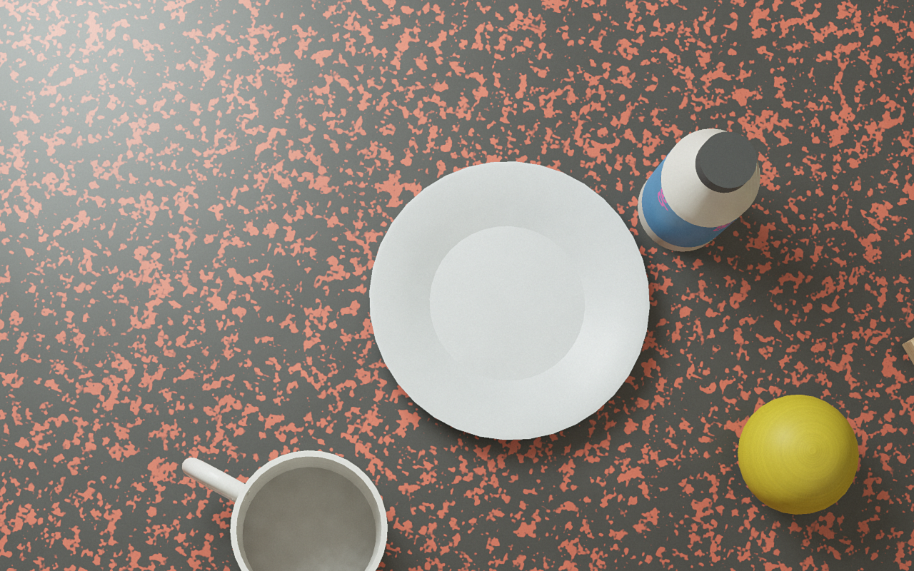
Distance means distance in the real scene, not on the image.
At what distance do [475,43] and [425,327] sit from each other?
0.17 metres

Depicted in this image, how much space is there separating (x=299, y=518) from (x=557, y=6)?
1.101 ft

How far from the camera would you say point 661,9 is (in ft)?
3.90

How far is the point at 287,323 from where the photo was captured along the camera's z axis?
45.15 inches

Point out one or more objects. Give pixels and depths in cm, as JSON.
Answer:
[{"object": "bottle", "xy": [699, 189], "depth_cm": 106.0}, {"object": "ball", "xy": [797, 455], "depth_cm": 109.0}]

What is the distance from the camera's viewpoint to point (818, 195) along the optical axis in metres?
1.18

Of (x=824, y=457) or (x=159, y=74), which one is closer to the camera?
(x=824, y=457)

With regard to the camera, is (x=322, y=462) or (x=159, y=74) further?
(x=159, y=74)

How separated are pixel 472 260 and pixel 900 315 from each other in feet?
0.83

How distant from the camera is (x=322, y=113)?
1166 millimetres

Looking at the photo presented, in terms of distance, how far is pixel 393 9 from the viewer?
3.867ft

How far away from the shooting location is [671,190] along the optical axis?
3.531ft

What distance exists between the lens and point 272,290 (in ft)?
3.77

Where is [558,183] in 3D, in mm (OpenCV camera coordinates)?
(58, -59, 1152)

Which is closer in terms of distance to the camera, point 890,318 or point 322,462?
point 322,462

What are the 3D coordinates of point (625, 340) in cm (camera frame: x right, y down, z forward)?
(9.6, 3.1, 114.3)

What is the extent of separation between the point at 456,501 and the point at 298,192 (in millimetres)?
199

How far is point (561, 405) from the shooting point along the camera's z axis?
1136 millimetres
